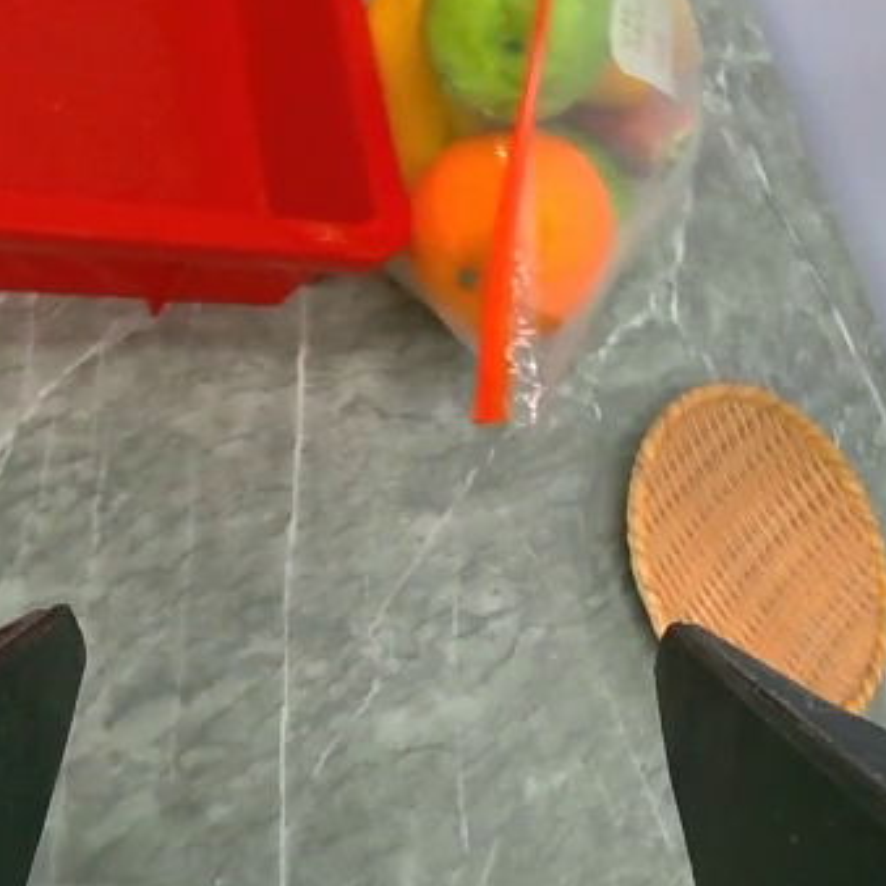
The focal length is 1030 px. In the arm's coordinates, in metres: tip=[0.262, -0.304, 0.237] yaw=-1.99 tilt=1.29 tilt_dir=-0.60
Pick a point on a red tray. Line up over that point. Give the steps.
Red tray: pixel (1, 87)
Spot straight below the gripper: (31, 777)
Error right in the image ≈ -0.047 m
Error up in the image ≈ 0.246 m
Image right, in the arm's axes = (cos(yaw), sin(yaw)) = (cos(-1.99), sin(-1.99)) = (-0.407, -0.913)
Image up, in the arm's axes = (-sin(yaw), cos(yaw)) = (0.913, -0.407)
Move = error right × image right + error up × image up = -0.047 × (-0.407, -0.913) + 0.246 × (0.913, -0.407) = (0.244, -0.057) m
Target = tip + move = (0.262, -0.304) + (0.244, -0.057) = (0.506, -0.361) m
Length of the move = √(0.244² + (-0.057)²) = 0.251 m
Lined up to begin with (within 0.02 m)? 0.251 ≥ 0.02, so no
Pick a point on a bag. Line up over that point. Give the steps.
Bag: pixel (534, 35)
Spot straight below the gripper: (31, 777)
Error right in the image ≈ 0.088 m
Error up in the image ≈ 0.216 m
Image right, in the arm's axes = (cos(yaw), sin(yaw)) = (cos(-1.99), sin(-1.99)) = (-0.407, -0.913)
Image up, in the arm's axes = (-sin(yaw), cos(yaw)) = (0.913, -0.407)
Move = error right × image right + error up × image up = 0.088 × (-0.407, -0.913) + 0.216 × (0.913, -0.407) = (0.161, -0.168) m
Target = tip + move = (0.262, -0.304) + (0.161, -0.168) = (0.423, -0.472) m
Length of the move = √(0.161² + (-0.168)²) = 0.233 m
Lined up to begin with (within 0.02 m)? 0.233 ≥ 0.02, so no
